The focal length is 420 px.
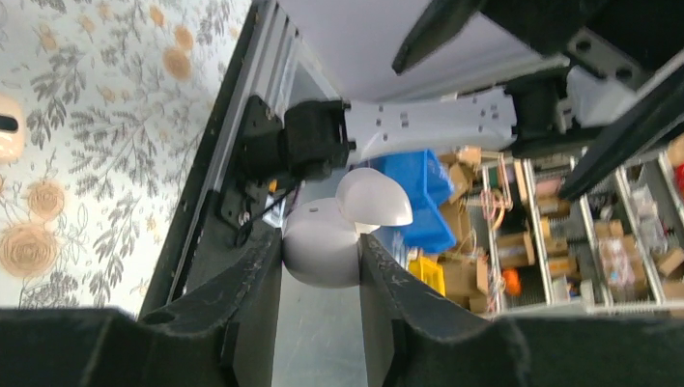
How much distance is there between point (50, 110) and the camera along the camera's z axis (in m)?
0.335

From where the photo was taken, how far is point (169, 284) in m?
0.413

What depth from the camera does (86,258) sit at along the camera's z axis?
0.338 m

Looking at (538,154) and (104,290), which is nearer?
(104,290)

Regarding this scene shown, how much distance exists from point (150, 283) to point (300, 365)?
257mm

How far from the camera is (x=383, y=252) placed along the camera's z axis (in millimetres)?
125

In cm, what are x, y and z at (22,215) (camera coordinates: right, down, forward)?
(-24.2, 1.7, 30.2)

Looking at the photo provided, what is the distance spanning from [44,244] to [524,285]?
4.021m

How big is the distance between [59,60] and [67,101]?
3.7 centimetres

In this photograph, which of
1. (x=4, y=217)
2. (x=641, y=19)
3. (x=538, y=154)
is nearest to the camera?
(x=641, y=19)

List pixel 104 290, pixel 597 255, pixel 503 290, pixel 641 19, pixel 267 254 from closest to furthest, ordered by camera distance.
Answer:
pixel 267 254, pixel 641 19, pixel 104 290, pixel 597 255, pixel 503 290

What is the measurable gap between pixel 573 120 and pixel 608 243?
3.652 meters

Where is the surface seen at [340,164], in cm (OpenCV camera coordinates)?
(-0.2, -3.2, 46.5)

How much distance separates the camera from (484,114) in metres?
0.469

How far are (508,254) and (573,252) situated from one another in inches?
20.94

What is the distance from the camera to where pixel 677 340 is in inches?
1.32

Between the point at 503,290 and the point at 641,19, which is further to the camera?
the point at 503,290

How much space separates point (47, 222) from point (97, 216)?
41mm

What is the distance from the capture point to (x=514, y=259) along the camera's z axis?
391.7 cm

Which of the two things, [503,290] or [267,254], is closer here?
[267,254]

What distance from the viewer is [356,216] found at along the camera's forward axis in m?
0.141

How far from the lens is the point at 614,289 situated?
3349 mm

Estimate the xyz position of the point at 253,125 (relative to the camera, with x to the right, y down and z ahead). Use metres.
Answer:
(-0.120, -0.091, 0.557)
